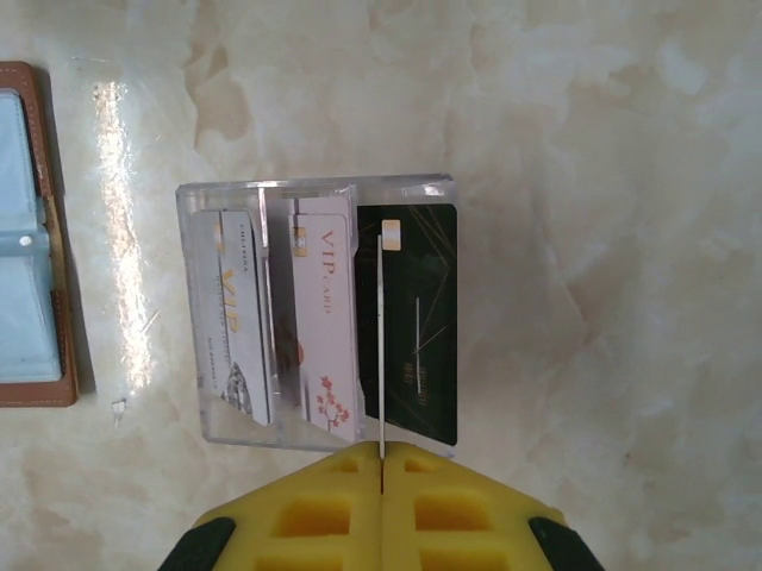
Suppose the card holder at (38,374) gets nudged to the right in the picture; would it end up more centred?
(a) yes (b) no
(a) yes
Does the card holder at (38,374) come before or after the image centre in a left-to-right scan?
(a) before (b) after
(a) before
